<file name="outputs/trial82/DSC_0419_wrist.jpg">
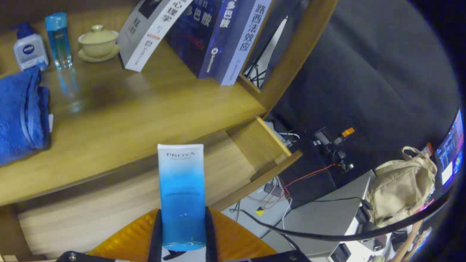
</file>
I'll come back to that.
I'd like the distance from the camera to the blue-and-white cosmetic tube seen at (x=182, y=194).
13.8 cm

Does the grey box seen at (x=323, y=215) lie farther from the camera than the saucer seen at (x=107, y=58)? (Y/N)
Y

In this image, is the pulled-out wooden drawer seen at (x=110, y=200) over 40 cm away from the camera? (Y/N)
N

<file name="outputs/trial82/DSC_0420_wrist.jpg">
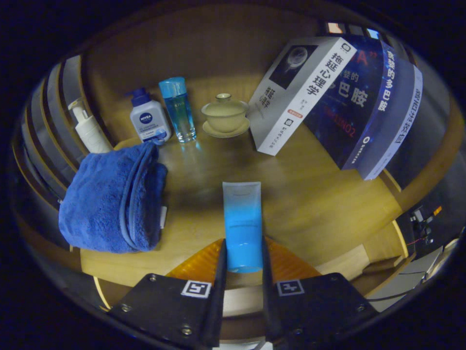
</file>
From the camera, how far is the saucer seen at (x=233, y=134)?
27.0 cm

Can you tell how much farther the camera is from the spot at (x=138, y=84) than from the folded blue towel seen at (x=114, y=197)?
8.9 cm

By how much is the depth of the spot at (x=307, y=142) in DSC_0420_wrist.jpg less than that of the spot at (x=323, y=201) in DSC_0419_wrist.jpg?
60.7 cm

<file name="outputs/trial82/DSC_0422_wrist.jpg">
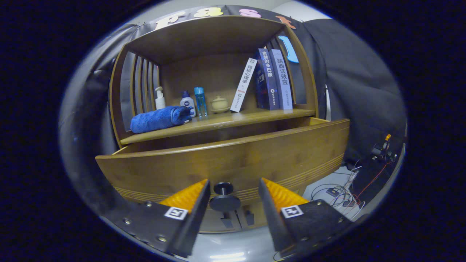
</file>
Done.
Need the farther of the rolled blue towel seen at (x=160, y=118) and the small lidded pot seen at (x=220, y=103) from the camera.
the small lidded pot

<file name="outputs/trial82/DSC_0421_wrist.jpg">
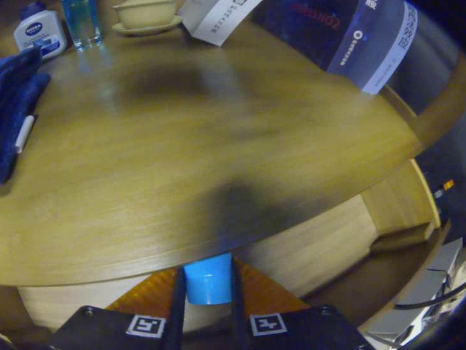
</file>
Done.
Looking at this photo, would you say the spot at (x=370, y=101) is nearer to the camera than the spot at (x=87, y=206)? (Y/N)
N

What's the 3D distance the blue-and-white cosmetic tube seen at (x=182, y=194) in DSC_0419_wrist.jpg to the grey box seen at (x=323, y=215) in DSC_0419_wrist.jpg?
87.8 cm

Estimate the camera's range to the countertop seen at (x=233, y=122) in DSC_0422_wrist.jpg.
23.9 cm

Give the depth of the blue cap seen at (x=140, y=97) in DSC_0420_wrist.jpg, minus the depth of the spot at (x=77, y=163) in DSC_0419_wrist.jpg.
2.9 cm

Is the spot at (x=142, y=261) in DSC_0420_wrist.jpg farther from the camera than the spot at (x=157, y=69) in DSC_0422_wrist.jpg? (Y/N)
N

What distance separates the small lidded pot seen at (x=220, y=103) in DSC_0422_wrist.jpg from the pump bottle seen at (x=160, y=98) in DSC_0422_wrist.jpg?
26.7 cm

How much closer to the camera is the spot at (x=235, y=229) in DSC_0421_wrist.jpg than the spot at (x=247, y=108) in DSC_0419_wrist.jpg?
26.5 cm

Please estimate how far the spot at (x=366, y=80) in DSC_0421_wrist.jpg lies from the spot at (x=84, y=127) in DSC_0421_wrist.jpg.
25.8 cm

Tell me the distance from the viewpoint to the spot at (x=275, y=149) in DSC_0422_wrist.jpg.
14.8 cm

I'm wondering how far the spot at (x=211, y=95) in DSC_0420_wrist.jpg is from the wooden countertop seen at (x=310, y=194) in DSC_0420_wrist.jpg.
28.3 cm

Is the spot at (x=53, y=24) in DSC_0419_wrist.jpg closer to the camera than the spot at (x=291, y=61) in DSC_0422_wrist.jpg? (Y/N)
Y

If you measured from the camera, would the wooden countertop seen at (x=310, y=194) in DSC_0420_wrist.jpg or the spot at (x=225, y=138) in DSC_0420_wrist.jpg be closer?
the wooden countertop seen at (x=310, y=194) in DSC_0420_wrist.jpg

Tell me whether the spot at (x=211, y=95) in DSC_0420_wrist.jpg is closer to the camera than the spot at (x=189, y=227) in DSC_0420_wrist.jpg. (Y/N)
N

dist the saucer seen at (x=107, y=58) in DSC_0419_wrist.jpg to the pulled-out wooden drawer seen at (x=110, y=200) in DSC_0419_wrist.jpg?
31.8 cm

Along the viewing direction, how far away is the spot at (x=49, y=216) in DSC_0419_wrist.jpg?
19.0 cm

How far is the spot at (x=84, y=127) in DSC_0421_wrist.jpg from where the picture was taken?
10.3 cm

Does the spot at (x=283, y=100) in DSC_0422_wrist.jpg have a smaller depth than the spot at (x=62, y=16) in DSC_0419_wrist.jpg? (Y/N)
N

